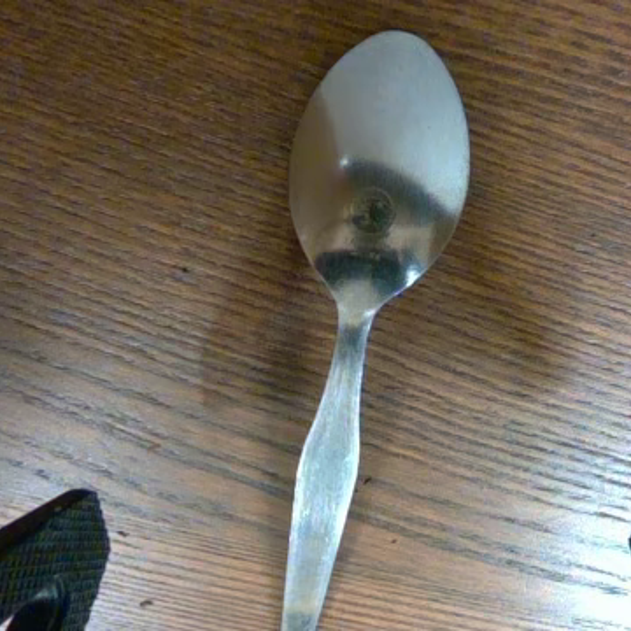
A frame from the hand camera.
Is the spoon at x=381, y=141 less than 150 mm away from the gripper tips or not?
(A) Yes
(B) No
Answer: (A) Yes
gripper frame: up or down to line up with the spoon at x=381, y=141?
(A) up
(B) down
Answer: (A) up
